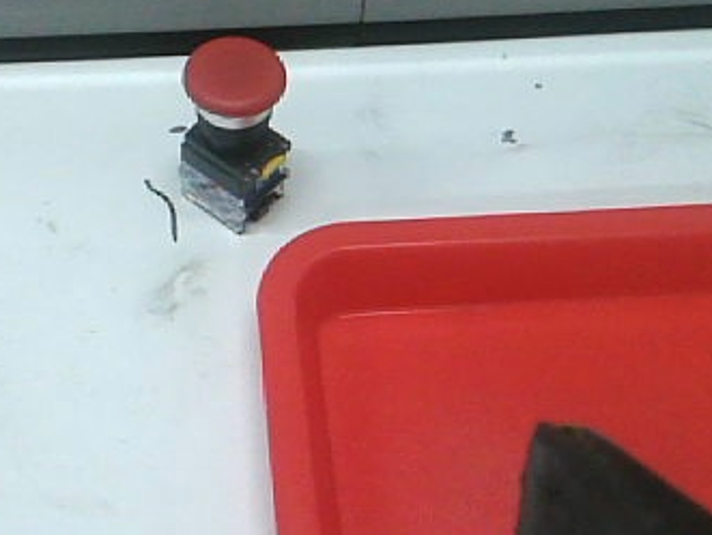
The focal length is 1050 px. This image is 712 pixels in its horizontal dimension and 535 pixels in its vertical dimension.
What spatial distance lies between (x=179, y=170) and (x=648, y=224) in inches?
7.22

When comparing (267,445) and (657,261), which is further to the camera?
(657,261)

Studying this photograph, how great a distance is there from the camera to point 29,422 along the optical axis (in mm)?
374

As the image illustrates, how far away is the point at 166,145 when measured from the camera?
455 mm

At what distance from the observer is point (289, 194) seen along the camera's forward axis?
445mm

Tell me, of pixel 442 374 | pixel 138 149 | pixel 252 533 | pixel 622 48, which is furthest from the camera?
pixel 622 48

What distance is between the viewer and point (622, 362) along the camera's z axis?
0.410 metres

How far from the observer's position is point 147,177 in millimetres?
444

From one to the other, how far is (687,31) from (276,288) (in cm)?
26.4

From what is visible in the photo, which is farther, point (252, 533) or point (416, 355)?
point (416, 355)

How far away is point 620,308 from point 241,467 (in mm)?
161

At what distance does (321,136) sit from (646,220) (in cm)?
14.1

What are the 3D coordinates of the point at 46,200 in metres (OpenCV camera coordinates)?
(-0.130, -0.028, 0.431)

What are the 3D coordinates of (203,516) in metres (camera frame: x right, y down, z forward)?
(-0.052, 0.086, 0.361)

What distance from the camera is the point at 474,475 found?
14.85 inches

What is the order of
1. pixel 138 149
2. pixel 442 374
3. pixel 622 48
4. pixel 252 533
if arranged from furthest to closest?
pixel 622 48 → pixel 138 149 → pixel 442 374 → pixel 252 533

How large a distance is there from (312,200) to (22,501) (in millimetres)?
170

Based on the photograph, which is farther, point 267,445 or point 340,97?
point 340,97

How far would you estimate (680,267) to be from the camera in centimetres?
42.0

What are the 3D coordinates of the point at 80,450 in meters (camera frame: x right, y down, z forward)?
(-0.098, 0.065, 0.370)

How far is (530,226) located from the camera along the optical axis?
0.406 m

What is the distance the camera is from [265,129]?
39.4cm

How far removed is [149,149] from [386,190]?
10.4 cm
